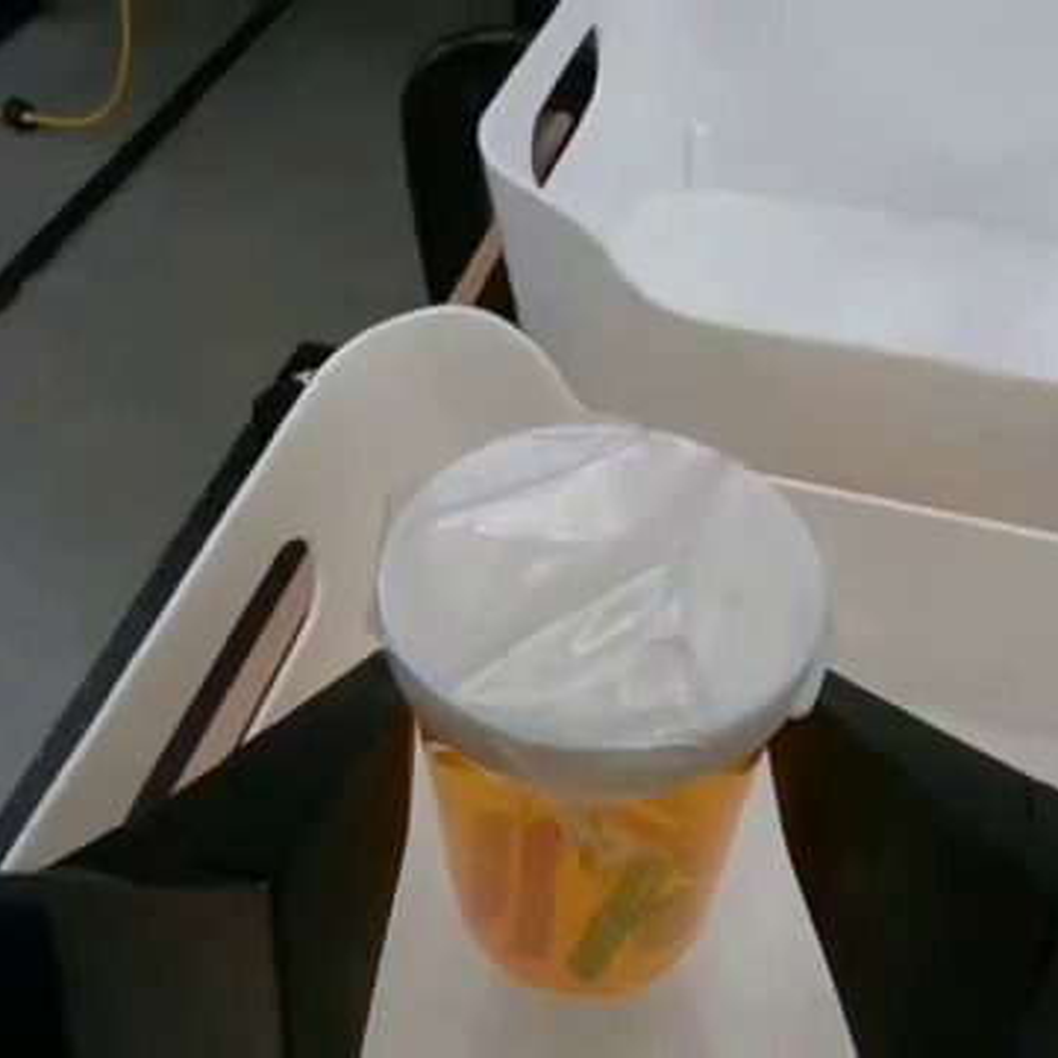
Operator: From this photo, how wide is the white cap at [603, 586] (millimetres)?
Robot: 43 mm, roughly.
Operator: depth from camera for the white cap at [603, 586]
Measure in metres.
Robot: The camera is 0.09 m from the white cap at [603, 586].
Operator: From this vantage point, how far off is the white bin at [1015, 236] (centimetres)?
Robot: The camera is 28 cm from the white bin at [1015, 236].
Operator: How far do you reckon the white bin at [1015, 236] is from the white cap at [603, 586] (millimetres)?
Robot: Estimated: 252 mm.
